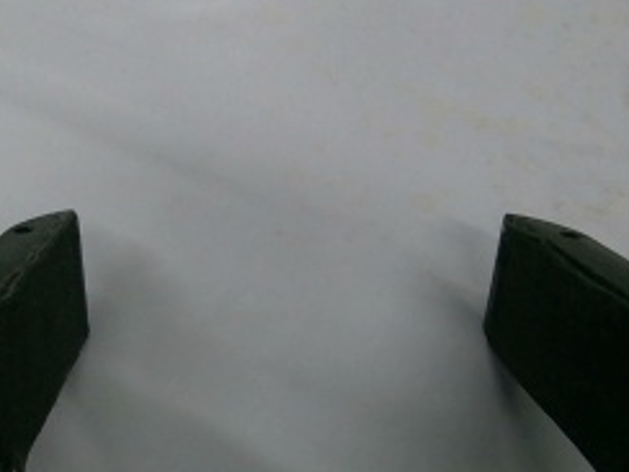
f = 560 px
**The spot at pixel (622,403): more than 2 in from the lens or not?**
yes

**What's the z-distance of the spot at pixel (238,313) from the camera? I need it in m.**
0.104 m

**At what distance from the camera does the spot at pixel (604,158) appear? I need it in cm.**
13.1 cm

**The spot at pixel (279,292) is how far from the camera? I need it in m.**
0.107 m

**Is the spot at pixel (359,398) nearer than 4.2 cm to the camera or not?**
no

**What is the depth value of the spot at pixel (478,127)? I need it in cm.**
13.1 cm

